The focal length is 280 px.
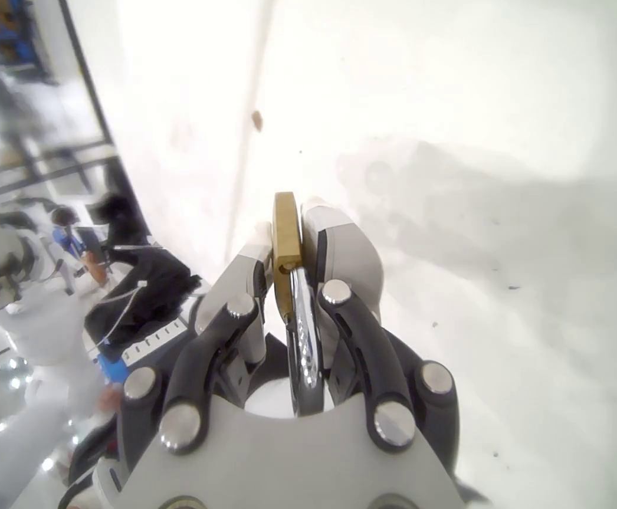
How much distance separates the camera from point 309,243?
95mm

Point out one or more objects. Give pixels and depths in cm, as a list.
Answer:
- tabletop (255,69): 16.8 cm
- brass padlock (286,234): 9.1 cm

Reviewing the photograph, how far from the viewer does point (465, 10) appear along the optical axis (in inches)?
3.53

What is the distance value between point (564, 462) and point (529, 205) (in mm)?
141

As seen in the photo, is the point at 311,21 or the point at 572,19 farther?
the point at 311,21

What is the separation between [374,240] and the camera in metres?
0.168

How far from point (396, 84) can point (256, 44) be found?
95 millimetres

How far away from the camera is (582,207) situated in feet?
0.314

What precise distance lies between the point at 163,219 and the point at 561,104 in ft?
1.592

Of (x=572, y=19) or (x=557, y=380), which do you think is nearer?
(x=572, y=19)

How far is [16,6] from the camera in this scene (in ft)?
8.274

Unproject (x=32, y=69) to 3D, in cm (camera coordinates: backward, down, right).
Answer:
(-275.5, -209.9, -315.8)

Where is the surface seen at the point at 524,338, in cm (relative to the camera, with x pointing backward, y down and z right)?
(-13.3, 3.9, 9.9)

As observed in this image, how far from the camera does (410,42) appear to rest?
106 mm

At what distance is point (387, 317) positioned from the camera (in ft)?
0.629

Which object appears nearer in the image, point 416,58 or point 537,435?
point 416,58

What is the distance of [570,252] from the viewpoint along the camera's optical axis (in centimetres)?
10.5

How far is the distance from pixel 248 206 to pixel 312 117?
0.115 metres
